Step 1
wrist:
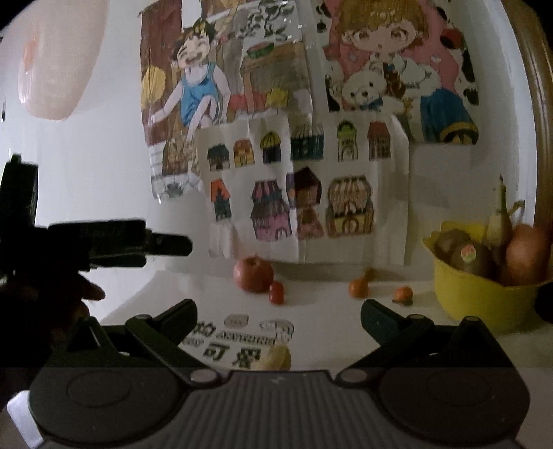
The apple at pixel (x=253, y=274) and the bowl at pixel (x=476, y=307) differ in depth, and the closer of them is the bowl.
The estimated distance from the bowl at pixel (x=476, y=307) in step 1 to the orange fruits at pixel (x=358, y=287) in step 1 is 19.2 centimetres.
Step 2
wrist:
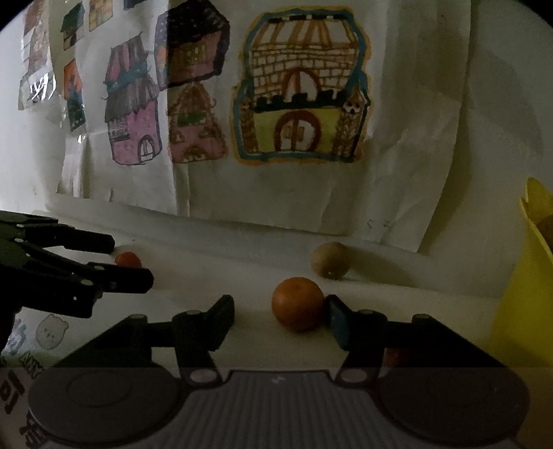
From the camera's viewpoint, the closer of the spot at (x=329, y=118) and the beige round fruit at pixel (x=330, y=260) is the spot at (x=329, y=118).
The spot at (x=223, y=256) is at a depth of 20.5 centimetres.
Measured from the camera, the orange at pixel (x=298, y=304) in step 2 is 14.1 centimetres away.
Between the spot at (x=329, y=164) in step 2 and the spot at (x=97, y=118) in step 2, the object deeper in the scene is the spot at (x=97, y=118) in step 2.
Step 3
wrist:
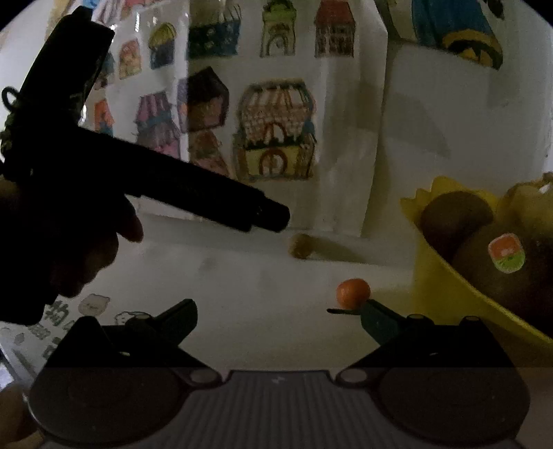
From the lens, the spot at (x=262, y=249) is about 28.7 centimetres away.
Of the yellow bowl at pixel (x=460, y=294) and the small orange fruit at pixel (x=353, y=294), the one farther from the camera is the small orange fruit.
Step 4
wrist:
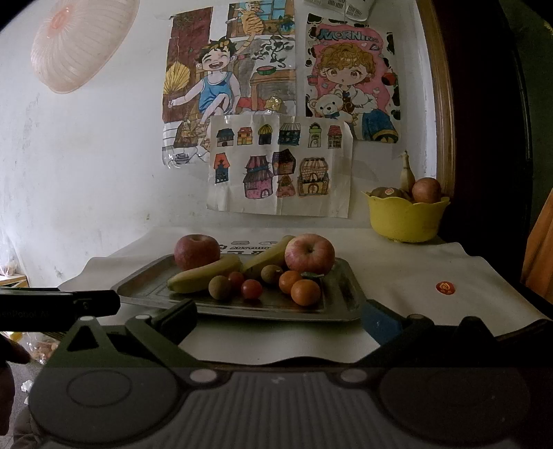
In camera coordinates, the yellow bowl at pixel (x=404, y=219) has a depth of 46.9 centimetres.
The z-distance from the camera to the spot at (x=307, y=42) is 53.8 centimetres.
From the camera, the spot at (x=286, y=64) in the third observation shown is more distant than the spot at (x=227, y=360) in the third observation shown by 2.5 centimetres.
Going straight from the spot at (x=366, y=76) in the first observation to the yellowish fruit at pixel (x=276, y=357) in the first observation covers 40.7 centimetres.
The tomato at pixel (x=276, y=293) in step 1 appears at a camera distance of 40.6 centimetres.
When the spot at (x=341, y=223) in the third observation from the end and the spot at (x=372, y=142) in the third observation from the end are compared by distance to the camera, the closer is the spot at (x=372, y=142) in the third observation from the end.
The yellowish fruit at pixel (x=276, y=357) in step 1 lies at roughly 23.8 centimetres from the camera.
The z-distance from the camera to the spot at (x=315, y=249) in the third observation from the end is 18.9 centimetres.
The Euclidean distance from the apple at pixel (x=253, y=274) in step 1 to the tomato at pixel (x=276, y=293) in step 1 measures 5.6 centimetres.
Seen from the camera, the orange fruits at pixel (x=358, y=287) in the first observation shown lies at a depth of 38.3 centimetres.
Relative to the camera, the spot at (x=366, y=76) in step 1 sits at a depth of 32.6 centimetres.
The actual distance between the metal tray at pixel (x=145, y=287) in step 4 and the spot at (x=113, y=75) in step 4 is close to 72.9 centimetres.
